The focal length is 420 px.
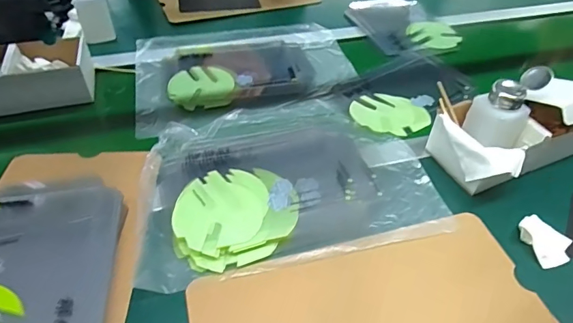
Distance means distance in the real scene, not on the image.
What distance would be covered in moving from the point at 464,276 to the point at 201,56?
0.551 metres

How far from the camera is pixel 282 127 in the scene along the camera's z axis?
0.606 m

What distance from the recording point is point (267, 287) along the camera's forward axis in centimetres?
42.2

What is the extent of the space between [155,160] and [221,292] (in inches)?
8.10

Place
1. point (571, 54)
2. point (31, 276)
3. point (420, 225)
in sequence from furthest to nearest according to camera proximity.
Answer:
1. point (571, 54)
2. point (420, 225)
3. point (31, 276)

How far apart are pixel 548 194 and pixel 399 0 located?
0.580 m

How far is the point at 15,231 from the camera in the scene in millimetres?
450

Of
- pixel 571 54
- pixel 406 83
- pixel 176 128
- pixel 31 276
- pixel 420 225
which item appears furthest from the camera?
pixel 571 54

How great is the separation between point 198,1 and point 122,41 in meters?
0.199

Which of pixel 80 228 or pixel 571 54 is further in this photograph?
pixel 571 54

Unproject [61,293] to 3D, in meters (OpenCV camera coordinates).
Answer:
(-0.210, 0.124, 0.395)

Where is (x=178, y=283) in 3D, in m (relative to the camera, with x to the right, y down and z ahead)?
(-0.110, 0.124, 0.428)

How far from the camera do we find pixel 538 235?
18.31 inches

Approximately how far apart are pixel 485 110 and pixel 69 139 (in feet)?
2.150

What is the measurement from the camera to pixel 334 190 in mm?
499

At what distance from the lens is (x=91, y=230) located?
448mm

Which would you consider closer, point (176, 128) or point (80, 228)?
point (80, 228)

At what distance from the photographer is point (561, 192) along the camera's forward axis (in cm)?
52.4

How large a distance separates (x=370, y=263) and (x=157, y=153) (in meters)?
0.300

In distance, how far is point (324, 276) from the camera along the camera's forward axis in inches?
17.03

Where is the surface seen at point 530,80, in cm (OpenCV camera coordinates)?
(29.0, -9.6, 49.2)

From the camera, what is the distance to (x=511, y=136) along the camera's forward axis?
530 millimetres

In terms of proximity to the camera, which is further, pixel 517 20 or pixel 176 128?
pixel 517 20
